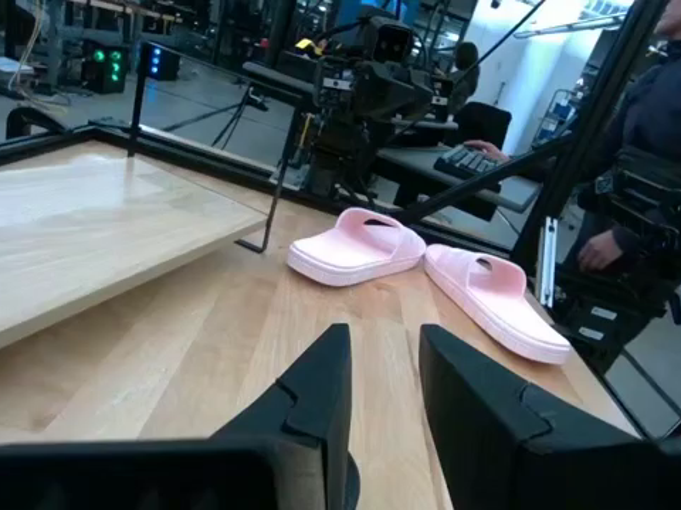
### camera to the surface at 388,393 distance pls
approx. 372 millimetres

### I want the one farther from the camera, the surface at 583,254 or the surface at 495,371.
the surface at 583,254

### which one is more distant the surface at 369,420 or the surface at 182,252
the surface at 182,252

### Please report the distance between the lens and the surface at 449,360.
approx. 83 millimetres

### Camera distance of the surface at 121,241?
approx. 375 millimetres

